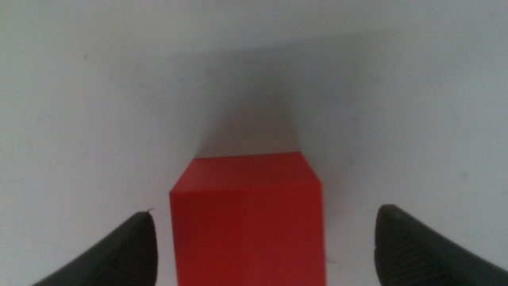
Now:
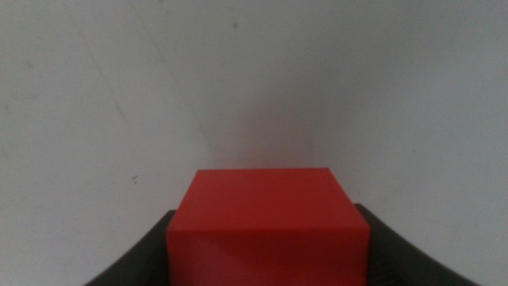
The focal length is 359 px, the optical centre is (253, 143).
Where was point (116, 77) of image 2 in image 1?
[436, 85]
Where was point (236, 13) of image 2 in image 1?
out of view
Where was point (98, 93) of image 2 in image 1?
[420, 101]
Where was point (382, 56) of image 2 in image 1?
out of view
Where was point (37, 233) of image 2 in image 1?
[360, 231]
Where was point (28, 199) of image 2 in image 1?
[354, 200]
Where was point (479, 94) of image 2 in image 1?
out of view
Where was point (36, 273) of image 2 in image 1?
[356, 269]
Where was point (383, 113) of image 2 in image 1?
out of view
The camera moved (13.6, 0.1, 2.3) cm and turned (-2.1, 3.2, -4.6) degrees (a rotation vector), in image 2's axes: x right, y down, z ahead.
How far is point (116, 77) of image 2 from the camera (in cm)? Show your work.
In image 1: (436, 85)
Lens distortion: small
Corrected for the turn = (436, 85) rotated by (2.1, -3.2, 4.6) degrees = (417, 87)
Disparity in x = 417 − 116 = 301 px
Pixels from centre = 417 − 253 = 164 px
Depth = (focal length × move right − pixels from centre × move ahead) / disparity = (359 × 13.6 − 164 × 2.3) / 301 = (4882.4 − 377.2) / 301 = 4505.2 / 301 = 15.0 cm
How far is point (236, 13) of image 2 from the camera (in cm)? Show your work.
In image 1: out of view, so can't triangulate
Depth by eye ≈ 15.3 cm
